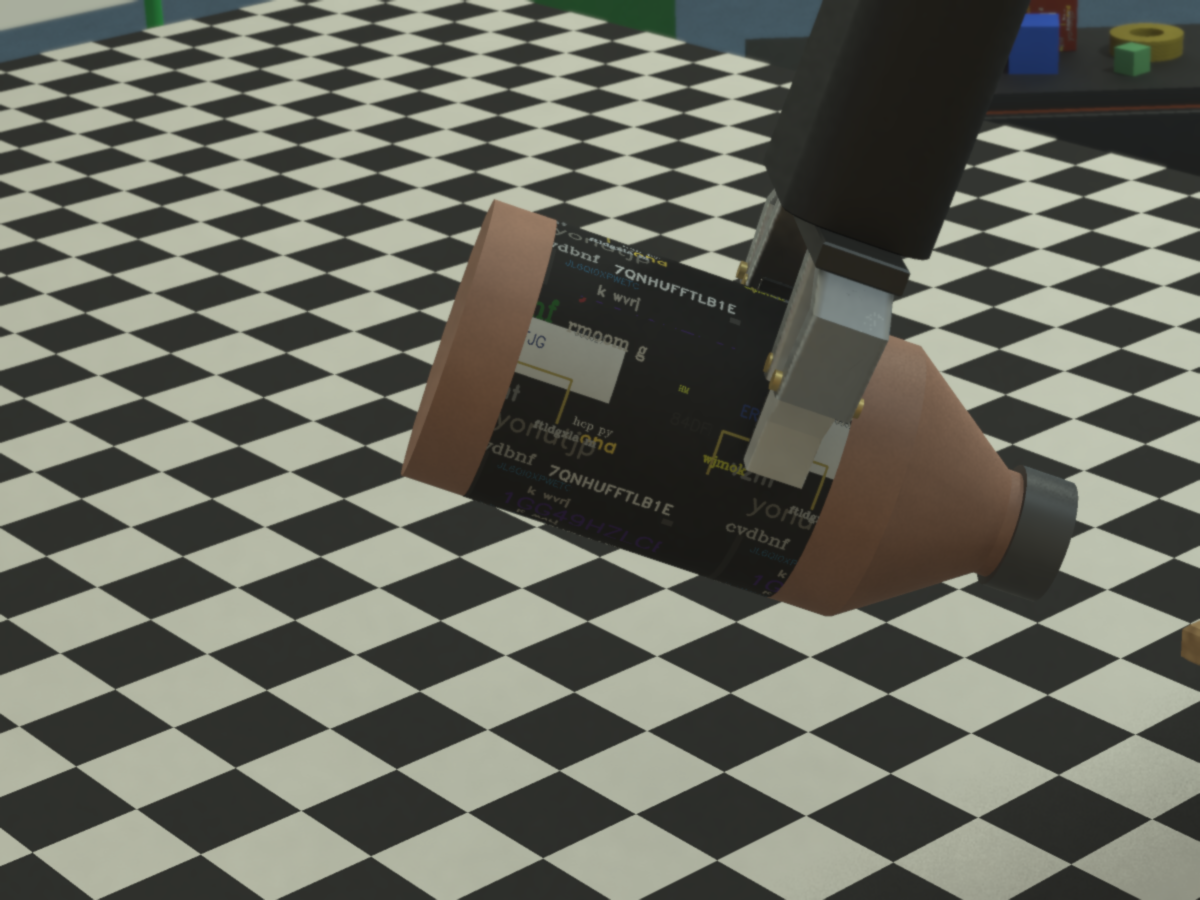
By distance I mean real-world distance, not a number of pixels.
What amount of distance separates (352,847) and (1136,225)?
0.540m

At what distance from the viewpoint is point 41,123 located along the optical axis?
131.6 cm

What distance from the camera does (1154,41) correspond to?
253.9 centimetres

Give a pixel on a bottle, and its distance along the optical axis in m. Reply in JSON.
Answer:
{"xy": [666, 417], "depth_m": 0.614}

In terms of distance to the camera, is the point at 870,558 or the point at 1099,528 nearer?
the point at 870,558

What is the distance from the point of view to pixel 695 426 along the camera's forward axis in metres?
0.615

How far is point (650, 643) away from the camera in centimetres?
79.8

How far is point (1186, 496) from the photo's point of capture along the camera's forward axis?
0.877 m

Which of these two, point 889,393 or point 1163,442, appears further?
point 1163,442

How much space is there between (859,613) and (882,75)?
0.256m

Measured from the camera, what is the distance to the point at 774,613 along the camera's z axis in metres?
0.813

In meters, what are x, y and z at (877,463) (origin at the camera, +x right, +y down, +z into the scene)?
(0.062, 0.003, 0.619)

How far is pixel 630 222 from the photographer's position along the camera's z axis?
1.148 m

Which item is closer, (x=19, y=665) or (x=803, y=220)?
(x=803, y=220)

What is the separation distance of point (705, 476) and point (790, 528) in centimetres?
2.3

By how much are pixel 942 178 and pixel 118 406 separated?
1.503ft

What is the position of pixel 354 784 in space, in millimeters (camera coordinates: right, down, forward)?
(-65, 88, 730)

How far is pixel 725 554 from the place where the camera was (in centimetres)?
63.0
